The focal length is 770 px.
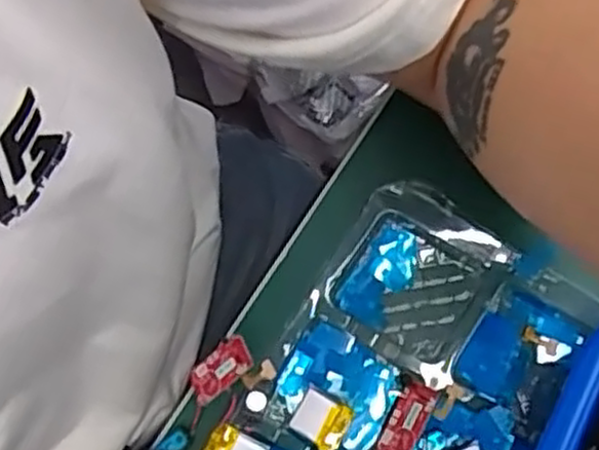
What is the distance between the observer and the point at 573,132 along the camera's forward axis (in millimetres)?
180

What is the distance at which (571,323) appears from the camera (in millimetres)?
290

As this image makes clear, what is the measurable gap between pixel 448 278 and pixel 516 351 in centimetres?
3.8

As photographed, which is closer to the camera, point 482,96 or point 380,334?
point 482,96

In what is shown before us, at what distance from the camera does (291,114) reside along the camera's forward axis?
88.3cm

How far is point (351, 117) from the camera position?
86.6 cm

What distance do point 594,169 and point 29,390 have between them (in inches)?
9.35

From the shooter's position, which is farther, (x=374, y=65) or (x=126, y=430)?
(x=126, y=430)

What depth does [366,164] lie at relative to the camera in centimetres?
32.9

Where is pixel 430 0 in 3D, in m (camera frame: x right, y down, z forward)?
(0.038, -0.065, 0.220)

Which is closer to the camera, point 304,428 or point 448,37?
point 448,37

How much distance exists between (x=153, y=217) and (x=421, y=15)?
0.129 m

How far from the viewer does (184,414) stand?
0.297 meters

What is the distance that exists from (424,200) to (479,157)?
0.203 ft

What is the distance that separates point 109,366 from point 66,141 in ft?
0.563

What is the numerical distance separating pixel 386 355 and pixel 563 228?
0.108 meters

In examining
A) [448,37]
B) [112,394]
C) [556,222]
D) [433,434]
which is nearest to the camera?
[556,222]

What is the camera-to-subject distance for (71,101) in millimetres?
219

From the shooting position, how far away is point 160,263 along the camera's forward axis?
1.037ft

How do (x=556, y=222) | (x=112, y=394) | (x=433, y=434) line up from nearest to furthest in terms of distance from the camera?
(x=556, y=222) < (x=433, y=434) < (x=112, y=394)

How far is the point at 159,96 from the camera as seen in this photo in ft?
0.885

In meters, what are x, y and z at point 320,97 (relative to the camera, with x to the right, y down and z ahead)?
(0.025, -0.146, 0.875)

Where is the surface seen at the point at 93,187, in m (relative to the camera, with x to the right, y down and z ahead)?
(-0.063, -0.012, 0.239)
